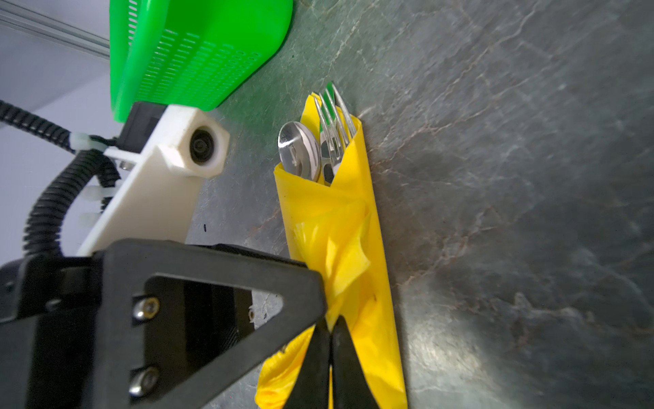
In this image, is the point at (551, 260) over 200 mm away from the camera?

no

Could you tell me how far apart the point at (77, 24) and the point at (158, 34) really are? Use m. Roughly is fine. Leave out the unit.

0.67

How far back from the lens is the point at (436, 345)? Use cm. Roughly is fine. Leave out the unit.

11

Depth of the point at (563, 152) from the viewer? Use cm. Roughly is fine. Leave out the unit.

8

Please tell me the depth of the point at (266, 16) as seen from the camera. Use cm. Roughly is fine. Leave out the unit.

17

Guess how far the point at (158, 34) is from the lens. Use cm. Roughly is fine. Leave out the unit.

13

